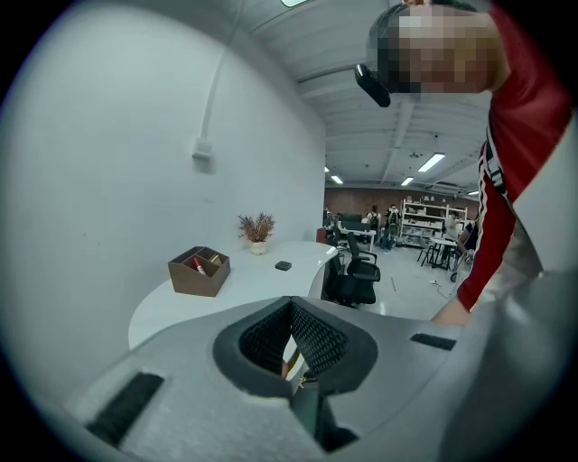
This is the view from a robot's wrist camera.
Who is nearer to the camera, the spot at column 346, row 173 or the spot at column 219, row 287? spot at column 219, row 287
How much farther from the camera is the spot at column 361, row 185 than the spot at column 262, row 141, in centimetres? 389.8
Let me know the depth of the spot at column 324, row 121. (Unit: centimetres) 202.7
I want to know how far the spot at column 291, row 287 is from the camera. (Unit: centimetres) 50.7
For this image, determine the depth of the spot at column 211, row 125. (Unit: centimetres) 57.9
